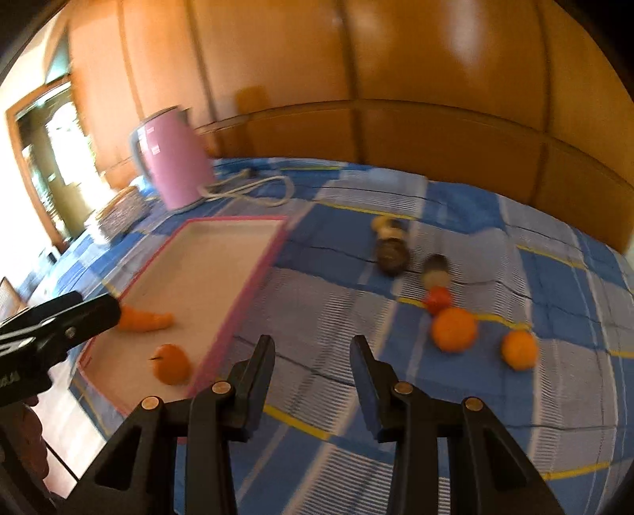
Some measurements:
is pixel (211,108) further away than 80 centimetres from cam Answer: no
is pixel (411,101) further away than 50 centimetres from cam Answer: no
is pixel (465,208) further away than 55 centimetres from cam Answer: no
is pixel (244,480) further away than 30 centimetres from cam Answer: no
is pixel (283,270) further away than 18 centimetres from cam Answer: yes
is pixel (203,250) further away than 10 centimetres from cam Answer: yes
